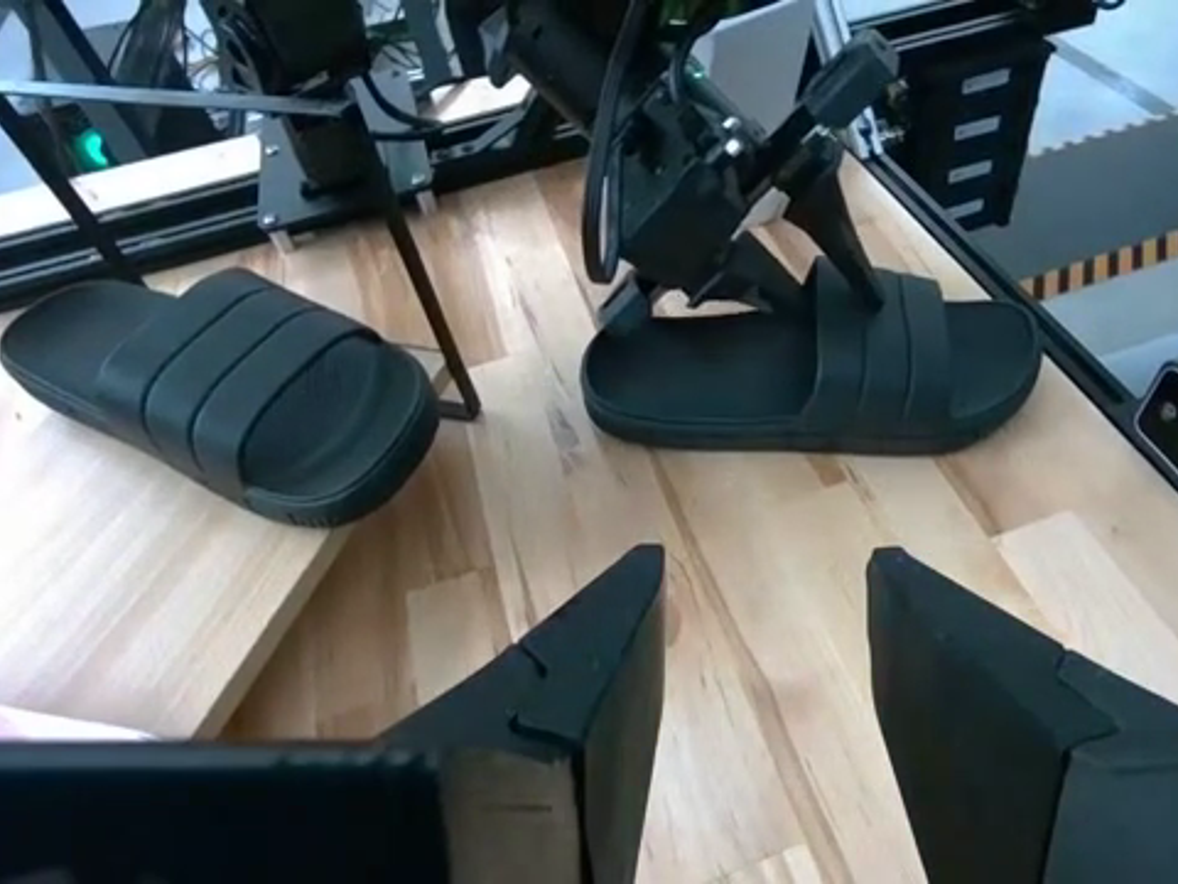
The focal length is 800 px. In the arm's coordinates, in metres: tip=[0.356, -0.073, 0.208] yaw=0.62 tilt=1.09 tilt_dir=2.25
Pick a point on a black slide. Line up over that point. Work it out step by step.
Black slide: at (234, 379)
Spot straight below the gripper: below the picture
Offset right in the picture ≈ -0.230 m
Offset up in the picture ≈ 0.195 m
Picture right, in the arm's axes = (cos(yaw), sin(yaw)) = (cos(0.62), sin(0.62)) = (0.814, 0.581)
Picture up, in the arm's axes = (-sin(yaw), cos(yaw)) = (-0.581, 0.814)
Move = offset right · picture right + offset up · picture up = -0.230 · (0.814, 0.581) + 0.195 · (-0.581, 0.814) = (-0.301, 0.025) m
Target = tip + move = (0.356, -0.073) + (-0.301, 0.025) = (0.055, -0.048) m
Length of the move = √((-0.301)² + 0.025²) = 0.302 m
Lined up before moving (within 0.02 m)? 0.302 ≥ 0.02, so no
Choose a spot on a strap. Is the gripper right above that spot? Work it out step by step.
Strap: at (315, 330)
Spot straight below the gripper: below the picture
Offset right in the picture ≈ -0.206 m
Offset up in the picture ≈ 0.229 m
Picture right, in the arm's axes = (cos(yaw), sin(yaw)) = (cos(0.62), sin(0.62)) = (0.814, 0.581)
Picture up, in the arm's axes = (-sin(yaw), cos(yaw)) = (-0.581, 0.814)
Move = offset right · picture right + offset up · picture up = -0.206 · (0.814, 0.581) + 0.229 · (-0.581, 0.814) = (-0.301, 0.067) m
Target = tip + move = (0.356, -0.073) + (-0.301, 0.067) = (0.055, -0.006) m
Length of the move = √((-0.301)² + 0.067²) = 0.308 m
Lined up (within 0.02 m)? 0.308 ≥ 0.02, so no
